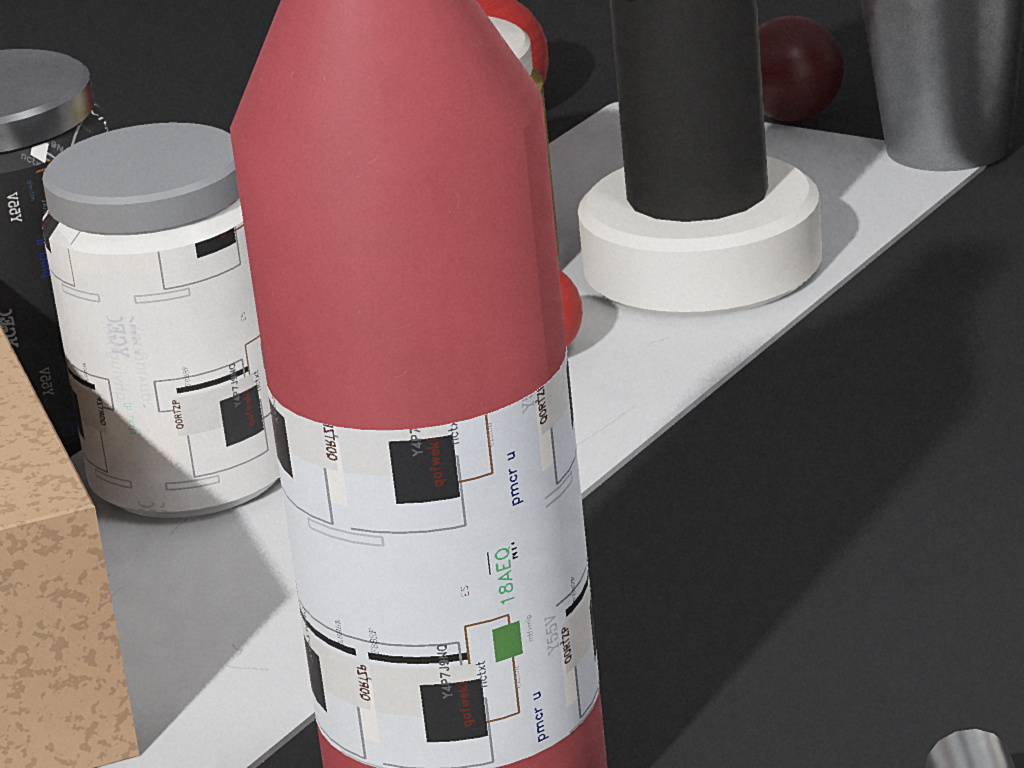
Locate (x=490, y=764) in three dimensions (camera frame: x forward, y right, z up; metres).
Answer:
(0.891, -0.006, -0.112)

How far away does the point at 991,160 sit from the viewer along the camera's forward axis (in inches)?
53.41

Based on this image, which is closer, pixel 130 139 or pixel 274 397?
pixel 274 397

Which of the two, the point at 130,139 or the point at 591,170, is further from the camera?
the point at 591,170

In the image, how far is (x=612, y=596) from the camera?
105.3 centimetres

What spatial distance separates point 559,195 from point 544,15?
25.3 centimetres

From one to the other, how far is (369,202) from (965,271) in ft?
1.67

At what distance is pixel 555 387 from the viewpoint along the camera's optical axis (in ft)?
2.83

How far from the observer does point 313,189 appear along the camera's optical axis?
2.665 feet

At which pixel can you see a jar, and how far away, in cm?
[159, 319], 108.6 cm

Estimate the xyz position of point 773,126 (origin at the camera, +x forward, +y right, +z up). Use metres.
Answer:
(1.422, 0.123, 0.121)

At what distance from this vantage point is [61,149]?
1145 mm

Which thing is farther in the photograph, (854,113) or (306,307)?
(854,113)

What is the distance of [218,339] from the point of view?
109.7 cm

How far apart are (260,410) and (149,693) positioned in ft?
0.47

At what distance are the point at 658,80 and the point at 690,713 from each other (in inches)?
13.03

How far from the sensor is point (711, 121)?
4.015 ft

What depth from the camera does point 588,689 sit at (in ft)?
2.99
